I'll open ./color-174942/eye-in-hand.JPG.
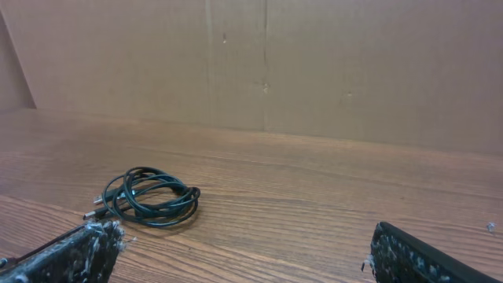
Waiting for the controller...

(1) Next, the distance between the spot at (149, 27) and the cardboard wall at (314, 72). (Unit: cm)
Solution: Approximately 42.3 centimetres
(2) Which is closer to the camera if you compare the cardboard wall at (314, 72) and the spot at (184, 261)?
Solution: The spot at (184, 261)
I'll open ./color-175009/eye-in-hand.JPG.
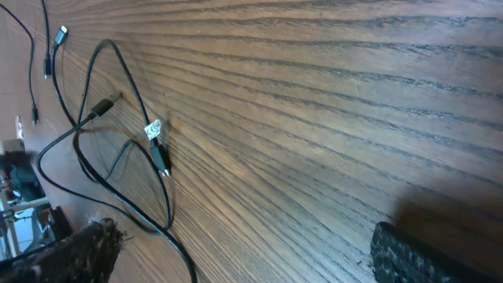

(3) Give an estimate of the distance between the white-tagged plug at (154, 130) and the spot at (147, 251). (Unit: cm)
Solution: Approximately 14.5 centimetres
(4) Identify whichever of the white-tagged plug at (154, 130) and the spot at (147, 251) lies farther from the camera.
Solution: The spot at (147, 251)
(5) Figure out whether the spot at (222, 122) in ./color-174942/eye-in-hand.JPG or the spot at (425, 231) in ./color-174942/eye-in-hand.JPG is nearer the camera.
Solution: The spot at (425, 231) in ./color-174942/eye-in-hand.JPG
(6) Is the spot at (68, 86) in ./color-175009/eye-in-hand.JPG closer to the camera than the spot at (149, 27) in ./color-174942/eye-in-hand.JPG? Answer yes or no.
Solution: Yes
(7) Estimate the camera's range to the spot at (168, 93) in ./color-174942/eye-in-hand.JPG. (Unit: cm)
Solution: Approximately 69.6 centimetres
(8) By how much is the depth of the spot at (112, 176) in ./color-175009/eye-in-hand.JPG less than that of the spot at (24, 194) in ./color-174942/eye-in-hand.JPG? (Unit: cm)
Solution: 12.0 centimetres
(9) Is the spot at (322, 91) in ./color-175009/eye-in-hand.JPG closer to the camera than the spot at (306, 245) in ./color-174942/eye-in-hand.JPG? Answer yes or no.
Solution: Yes
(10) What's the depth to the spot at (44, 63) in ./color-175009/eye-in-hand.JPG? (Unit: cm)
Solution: Approximately 41.7 centimetres
